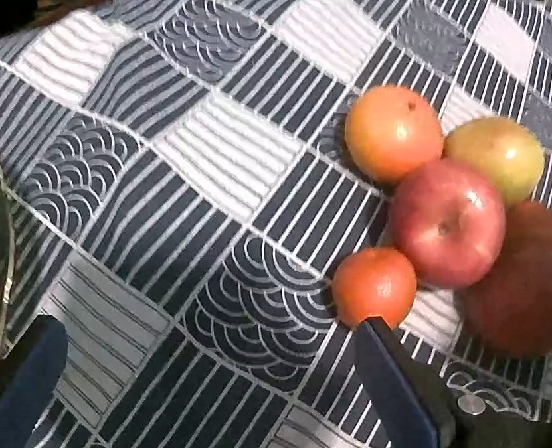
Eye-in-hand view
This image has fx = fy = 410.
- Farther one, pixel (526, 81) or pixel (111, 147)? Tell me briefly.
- Looking at pixel (526, 81) and pixel (111, 147), the one further back is pixel (526, 81).
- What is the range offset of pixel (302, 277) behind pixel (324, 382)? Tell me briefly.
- Pixel (302, 277) is more remote from the camera than pixel (324, 382) by 1.3 in.
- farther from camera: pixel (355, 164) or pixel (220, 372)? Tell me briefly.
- Between pixel (220, 372) and pixel (355, 164), the one that lies farther from the camera is pixel (355, 164).
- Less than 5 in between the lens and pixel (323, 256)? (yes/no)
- No
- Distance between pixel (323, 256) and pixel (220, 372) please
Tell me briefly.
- The 3D distance between pixel (323, 256) and pixel (220, 372) comes to 3.6 in.
